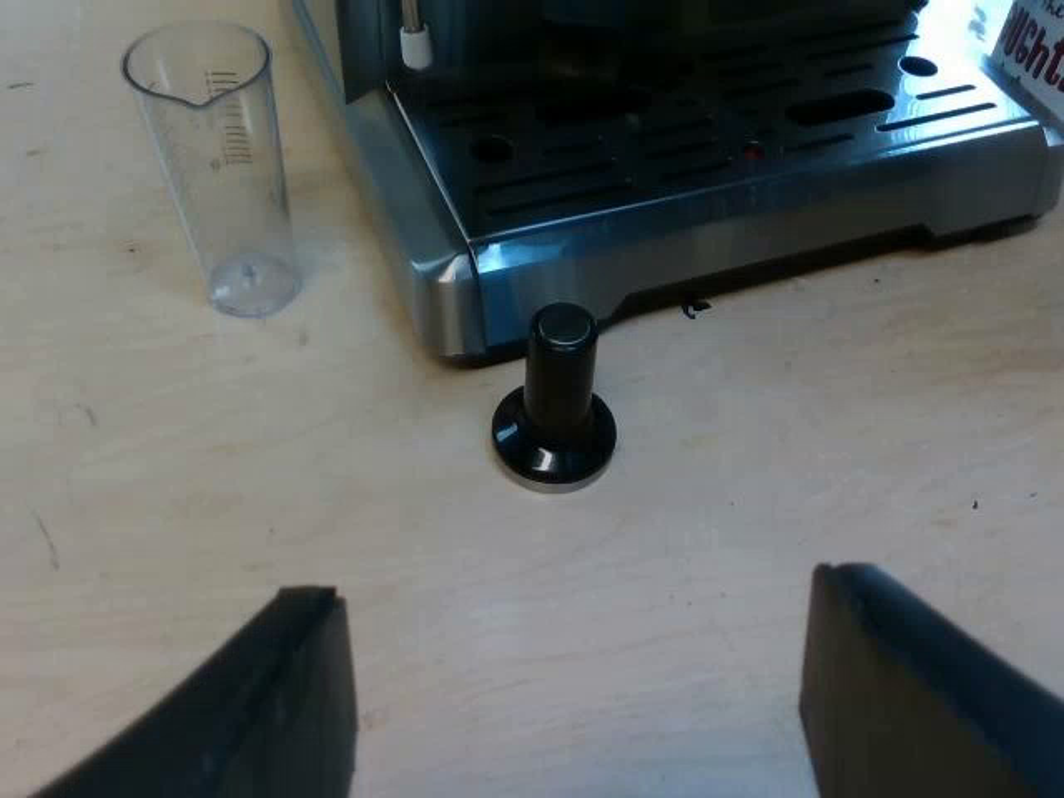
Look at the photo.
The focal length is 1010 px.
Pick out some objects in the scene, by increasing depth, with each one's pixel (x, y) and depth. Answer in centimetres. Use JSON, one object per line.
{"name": "black coffee tamper", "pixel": [552, 433], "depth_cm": 37.9}
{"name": "clear plastic measuring cup", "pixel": [203, 88], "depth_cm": 38.7}
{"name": "silver espresso machine", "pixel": [511, 160], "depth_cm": 42.7}

